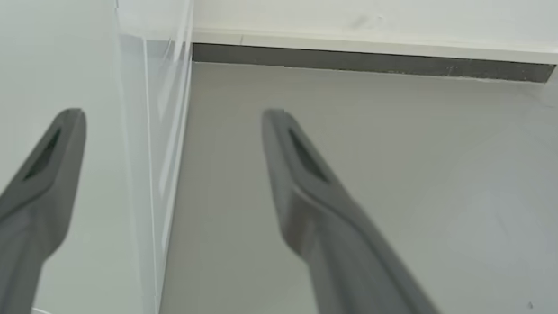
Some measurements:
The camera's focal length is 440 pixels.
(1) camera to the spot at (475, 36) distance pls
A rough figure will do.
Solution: 89 cm.
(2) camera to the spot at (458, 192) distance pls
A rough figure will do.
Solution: 74 cm.
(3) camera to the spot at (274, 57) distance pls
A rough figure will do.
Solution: 90 cm.
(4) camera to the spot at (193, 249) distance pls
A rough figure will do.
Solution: 60 cm.
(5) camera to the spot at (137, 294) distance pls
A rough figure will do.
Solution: 35 cm.
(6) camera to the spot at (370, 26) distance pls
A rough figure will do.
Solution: 85 cm.
